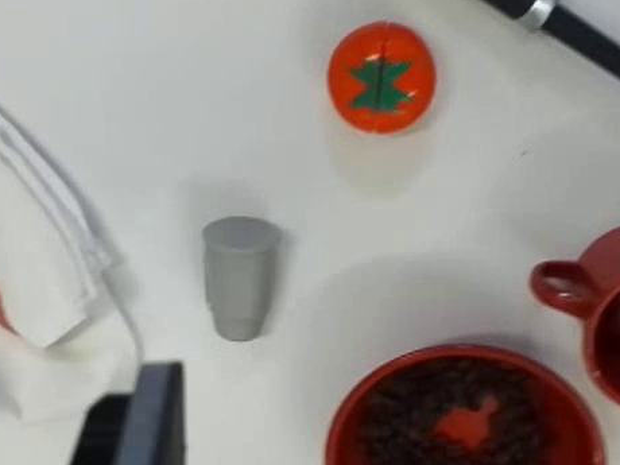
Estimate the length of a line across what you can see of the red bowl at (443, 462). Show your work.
Actual size ≈ 15.7 cm
Endpoints: (325, 462), (604, 462)
Apparent size = 604 - 325 = 279 px
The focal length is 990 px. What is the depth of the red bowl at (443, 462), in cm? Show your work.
Distance from the camera = focal length · actual size / apparent size = 990 · 15.7 / 279 = 55.7 cm
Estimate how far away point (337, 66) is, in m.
0.542
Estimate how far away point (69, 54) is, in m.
0.588
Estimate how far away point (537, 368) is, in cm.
53.5
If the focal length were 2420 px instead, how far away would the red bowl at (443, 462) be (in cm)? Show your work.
Distance from the camera = focal length · actual size / apparent size = 2420 · 15.7 / 279 = 136.2 cm
